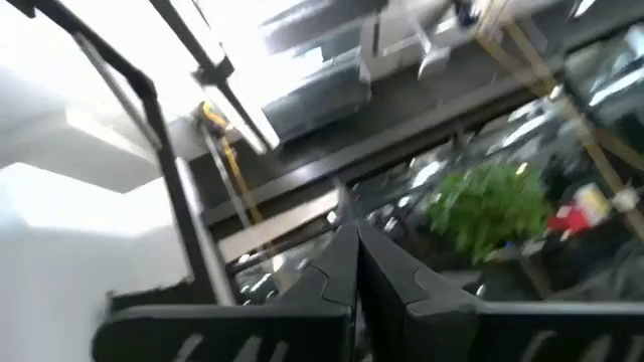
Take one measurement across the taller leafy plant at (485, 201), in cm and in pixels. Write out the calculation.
Actual span ≈ 16.5 cm
Edges: (472, 169), (503, 244)
Apparent span = sqrt((503 - 472)^2 + (244 - 169)^2) = 81 px
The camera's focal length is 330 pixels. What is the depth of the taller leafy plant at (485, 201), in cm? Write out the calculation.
Depth = focal length * actual span / apparent span = 330 * 16.5 / 81 = 67.2 cm
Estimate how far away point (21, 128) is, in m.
2.415
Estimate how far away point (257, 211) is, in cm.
393.1
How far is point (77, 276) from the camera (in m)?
2.675
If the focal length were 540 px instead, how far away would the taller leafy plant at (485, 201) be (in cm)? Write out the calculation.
Depth = focal length * actual span / apparent span = 540 * 16.5 / 81 = 110.0 cm
